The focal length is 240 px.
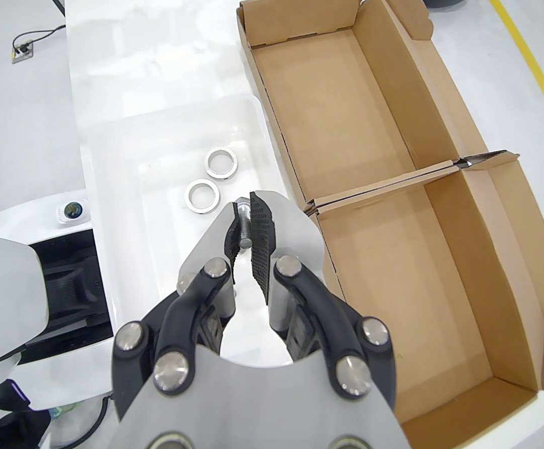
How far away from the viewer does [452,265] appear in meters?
0.367

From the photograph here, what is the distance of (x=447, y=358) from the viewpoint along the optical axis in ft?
1.142

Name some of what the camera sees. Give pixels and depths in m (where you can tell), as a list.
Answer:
- bolt [242, 233]
- box [398, 278]: 0.357 m

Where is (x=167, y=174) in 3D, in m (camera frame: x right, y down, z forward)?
(-0.159, -0.074, 0.348)

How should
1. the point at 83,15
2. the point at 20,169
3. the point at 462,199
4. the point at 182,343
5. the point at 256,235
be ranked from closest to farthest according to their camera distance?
the point at 182,343 < the point at 256,235 < the point at 462,199 < the point at 83,15 < the point at 20,169

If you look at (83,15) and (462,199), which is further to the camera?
(83,15)

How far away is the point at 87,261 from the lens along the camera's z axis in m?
0.645

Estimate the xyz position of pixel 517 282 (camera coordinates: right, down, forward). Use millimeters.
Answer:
(324, 77, 311)

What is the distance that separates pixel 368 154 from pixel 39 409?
3.242 ft

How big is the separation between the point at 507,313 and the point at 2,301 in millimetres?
654

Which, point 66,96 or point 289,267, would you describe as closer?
point 289,267

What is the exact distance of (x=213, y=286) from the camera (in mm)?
81

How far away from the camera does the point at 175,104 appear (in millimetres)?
363

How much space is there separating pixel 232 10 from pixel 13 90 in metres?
1.320

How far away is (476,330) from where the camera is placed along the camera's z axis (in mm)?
358

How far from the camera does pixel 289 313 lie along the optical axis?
0.089 meters

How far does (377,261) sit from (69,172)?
1.201 meters

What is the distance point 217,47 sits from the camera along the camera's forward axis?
38.3cm
